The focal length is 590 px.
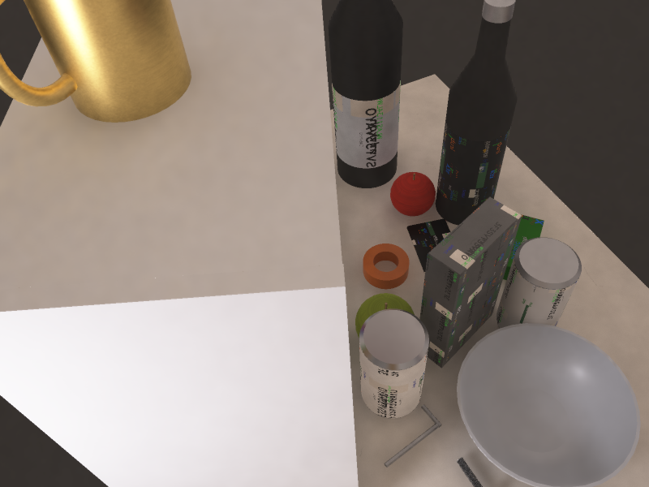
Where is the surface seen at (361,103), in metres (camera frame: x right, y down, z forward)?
(0.046, -0.173, 0.725)

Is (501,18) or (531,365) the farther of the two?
(531,365)

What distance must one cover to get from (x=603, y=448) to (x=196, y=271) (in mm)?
490

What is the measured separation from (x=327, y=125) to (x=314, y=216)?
6.6 cm

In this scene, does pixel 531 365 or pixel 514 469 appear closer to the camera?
pixel 514 469

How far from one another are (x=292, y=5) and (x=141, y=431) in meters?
0.30

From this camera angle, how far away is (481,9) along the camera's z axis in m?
2.41

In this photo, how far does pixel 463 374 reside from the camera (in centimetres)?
60.3

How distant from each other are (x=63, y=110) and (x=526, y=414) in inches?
20.66

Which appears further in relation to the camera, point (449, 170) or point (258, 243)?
point (449, 170)

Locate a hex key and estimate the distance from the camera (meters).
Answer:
(418,438), 0.609 meters

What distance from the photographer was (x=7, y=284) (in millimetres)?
268

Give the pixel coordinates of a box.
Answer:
(466,277)

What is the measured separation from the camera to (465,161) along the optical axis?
0.70m

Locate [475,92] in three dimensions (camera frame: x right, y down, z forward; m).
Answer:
(0.164, -0.163, 0.634)

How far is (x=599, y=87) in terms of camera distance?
2.06 m

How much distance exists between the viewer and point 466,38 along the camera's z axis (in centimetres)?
229.1

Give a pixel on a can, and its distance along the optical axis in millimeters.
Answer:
[393,362], 536 millimeters

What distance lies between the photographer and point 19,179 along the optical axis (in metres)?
0.31

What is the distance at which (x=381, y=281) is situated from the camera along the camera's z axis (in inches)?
28.35

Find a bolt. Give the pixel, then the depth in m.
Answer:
[469, 472], 0.577 m
